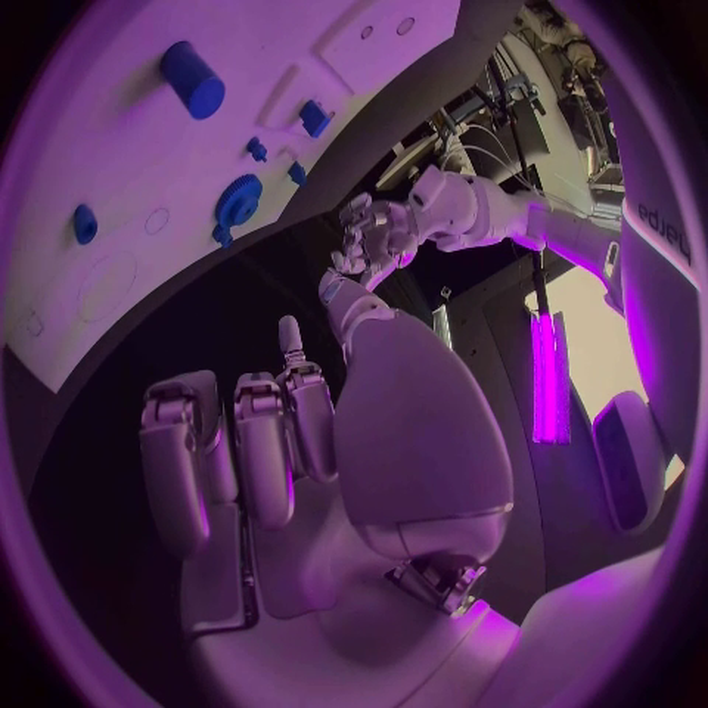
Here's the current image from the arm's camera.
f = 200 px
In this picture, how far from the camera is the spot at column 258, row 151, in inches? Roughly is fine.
5 in, roughly.
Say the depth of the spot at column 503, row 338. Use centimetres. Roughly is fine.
I'd estimate 169 cm.
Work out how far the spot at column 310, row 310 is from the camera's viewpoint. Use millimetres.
It's roughly 959 mm from the lens.
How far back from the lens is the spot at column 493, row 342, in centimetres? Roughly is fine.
Roughly 178 cm from the viewpoint.
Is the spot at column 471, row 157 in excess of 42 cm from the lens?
yes
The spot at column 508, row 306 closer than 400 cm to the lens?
yes
